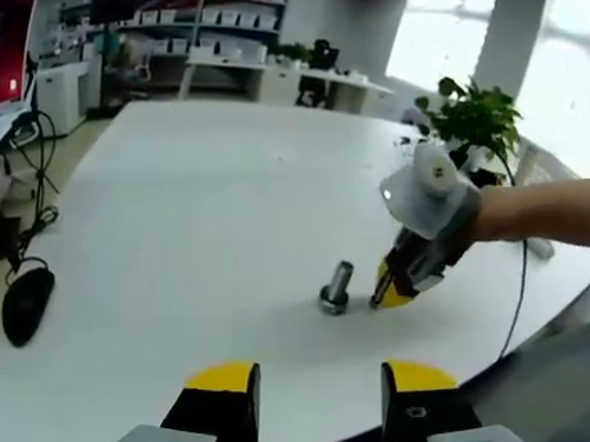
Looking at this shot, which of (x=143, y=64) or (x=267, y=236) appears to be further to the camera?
(x=143, y=64)

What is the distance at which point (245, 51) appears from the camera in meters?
2.935

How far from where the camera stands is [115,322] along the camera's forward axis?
0.886 feet

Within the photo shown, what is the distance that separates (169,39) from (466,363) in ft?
18.075

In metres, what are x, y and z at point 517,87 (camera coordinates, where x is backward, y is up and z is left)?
(-2.094, 1.397, -2.208)

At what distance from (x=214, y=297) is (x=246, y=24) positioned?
529.3 cm

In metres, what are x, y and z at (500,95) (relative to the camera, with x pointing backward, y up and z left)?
(-0.771, 0.453, -0.710)

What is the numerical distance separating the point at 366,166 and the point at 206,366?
2.162ft

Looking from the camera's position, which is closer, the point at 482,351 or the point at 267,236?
the point at 482,351

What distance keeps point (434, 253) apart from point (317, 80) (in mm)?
3576

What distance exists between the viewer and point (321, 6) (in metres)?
4.368

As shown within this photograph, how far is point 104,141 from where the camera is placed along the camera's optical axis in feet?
2.138

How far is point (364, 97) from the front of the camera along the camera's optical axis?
3017 mm

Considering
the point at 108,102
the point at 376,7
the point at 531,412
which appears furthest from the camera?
the point at 376,7

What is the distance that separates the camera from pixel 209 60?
2481mm

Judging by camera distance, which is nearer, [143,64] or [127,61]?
[127,61]

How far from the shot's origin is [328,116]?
46.65 inches

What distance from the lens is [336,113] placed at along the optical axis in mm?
1252

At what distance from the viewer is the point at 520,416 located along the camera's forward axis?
8.82 inches

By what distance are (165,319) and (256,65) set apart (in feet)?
9.684

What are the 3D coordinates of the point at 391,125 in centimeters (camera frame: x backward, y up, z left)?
(-133.2, 47.7, -46.9)

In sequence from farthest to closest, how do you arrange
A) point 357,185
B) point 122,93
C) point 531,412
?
1. point 122,93
2. point 357,185
3. point 531,412

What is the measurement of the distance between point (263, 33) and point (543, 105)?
14.554 ft
